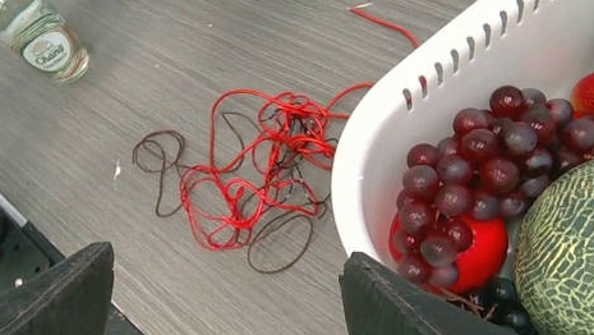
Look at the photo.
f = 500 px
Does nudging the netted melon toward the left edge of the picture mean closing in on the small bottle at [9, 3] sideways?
Yes.
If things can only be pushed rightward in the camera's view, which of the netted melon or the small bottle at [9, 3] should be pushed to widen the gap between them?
The netted melon.
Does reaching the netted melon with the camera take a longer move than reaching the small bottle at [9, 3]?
No.
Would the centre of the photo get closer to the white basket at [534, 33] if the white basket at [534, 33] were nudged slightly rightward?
No.
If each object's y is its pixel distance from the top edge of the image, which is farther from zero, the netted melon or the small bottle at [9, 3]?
The netted melon.
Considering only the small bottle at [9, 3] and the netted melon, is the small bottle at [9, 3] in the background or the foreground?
The background.
